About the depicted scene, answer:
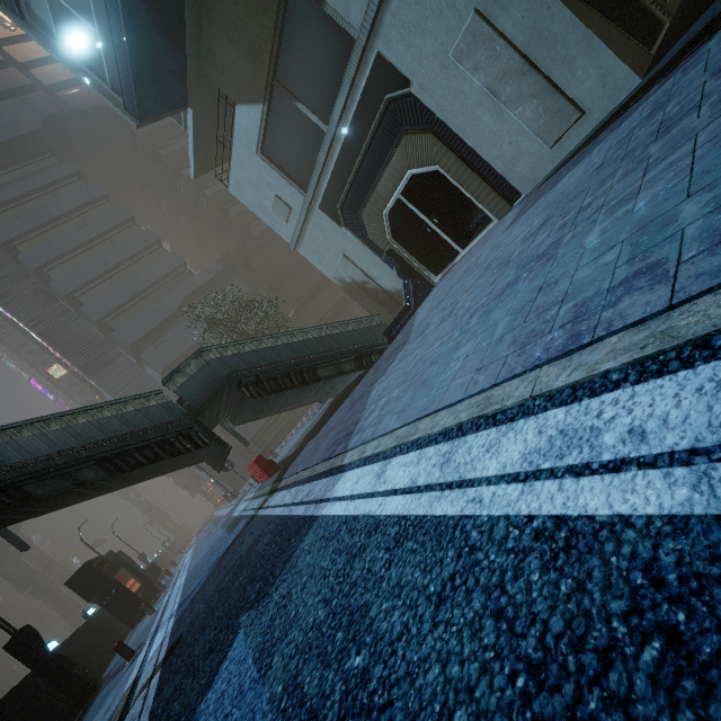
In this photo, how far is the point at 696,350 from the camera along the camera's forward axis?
153 centimetres

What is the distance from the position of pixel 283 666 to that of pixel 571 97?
1143cm

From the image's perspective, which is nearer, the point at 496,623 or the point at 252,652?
the point at 496,623

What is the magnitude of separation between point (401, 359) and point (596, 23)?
852 centimetres

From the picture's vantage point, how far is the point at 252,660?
3.00 metres

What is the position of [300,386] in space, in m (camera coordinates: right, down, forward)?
(-1.86, 0.82, 11.12)

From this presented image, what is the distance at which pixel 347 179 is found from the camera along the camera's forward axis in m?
13.3

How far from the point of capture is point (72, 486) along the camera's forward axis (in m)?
8.09

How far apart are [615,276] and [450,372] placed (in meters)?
1.89

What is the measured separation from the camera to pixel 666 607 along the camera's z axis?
3.19ft

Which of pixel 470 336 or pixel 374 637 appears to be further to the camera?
pixel 470 336

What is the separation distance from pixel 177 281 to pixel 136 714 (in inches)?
1268

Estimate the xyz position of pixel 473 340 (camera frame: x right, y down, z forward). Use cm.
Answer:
(130, -23, 414)

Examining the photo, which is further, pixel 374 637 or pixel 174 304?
pixel 174 304

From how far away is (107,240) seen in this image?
30844mm

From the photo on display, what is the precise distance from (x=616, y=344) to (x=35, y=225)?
39.7 metres

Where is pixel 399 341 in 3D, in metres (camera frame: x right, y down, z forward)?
(1.12, -0.53, 10.35)

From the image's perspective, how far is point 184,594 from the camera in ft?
34.4

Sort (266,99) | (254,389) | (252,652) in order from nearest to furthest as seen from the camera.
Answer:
1. (252,652)
2. (254,389)
3. (266,99)

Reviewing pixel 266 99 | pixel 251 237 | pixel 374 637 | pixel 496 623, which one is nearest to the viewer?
pixel 496 623

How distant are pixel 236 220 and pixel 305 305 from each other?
1128cm

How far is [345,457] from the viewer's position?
18.0ft

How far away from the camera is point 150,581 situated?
20812 mm
